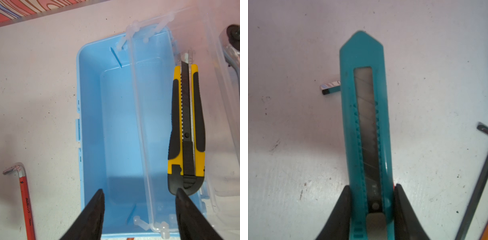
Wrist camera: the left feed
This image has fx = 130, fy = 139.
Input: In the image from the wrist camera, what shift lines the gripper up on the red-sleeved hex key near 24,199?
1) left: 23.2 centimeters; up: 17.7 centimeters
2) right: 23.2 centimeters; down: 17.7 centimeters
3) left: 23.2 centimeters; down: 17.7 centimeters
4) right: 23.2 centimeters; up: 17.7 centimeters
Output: 3)
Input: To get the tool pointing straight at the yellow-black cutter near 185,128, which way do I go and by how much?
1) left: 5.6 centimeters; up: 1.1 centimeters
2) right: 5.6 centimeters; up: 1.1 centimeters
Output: 2)
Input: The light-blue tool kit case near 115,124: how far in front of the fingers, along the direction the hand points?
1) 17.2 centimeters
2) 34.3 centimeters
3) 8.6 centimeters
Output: 1)
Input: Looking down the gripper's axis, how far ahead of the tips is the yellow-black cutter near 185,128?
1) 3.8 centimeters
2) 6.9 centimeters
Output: 2)
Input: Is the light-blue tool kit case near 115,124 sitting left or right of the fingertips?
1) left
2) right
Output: 1)
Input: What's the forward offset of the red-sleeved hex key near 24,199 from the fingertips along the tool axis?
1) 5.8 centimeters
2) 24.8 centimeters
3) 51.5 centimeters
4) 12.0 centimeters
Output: 4)
